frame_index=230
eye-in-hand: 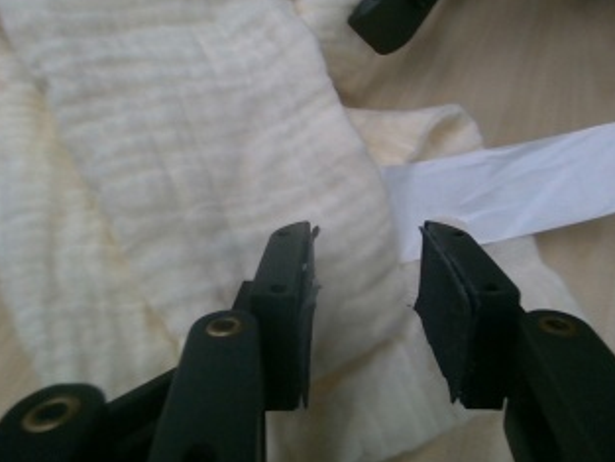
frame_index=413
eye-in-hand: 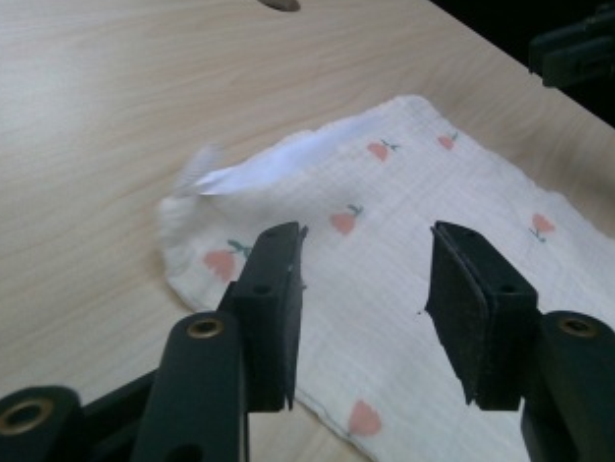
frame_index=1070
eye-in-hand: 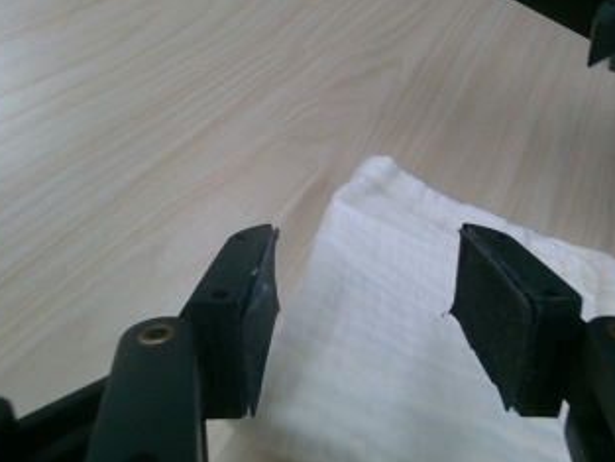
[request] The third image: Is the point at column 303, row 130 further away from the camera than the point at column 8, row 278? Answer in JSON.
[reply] {"answer": true}
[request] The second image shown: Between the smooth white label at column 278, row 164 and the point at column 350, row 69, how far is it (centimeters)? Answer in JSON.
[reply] {"answer_cm": 15.4}
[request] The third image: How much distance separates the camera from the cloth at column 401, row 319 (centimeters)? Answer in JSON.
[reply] {"answer_cm": 16.3}
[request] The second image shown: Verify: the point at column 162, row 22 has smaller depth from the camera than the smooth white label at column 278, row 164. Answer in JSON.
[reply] {"answer": false}
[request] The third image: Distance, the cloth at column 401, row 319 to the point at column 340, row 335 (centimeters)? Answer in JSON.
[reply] {"answer_cm": 2.6}
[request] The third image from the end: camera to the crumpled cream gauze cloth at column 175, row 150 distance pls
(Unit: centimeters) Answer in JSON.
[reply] {"answer_cm": 11.2}
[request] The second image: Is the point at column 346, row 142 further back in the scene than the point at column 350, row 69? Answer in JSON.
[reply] {"answer": false}
